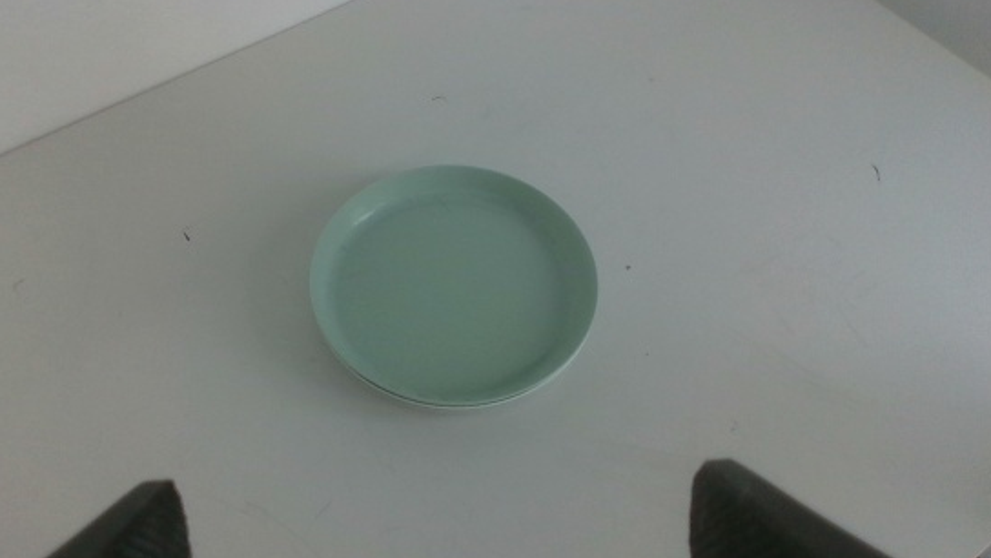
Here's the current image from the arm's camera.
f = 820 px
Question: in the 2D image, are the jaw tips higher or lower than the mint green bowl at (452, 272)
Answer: lower

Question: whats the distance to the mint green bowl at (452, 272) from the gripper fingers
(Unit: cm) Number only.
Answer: 44.6

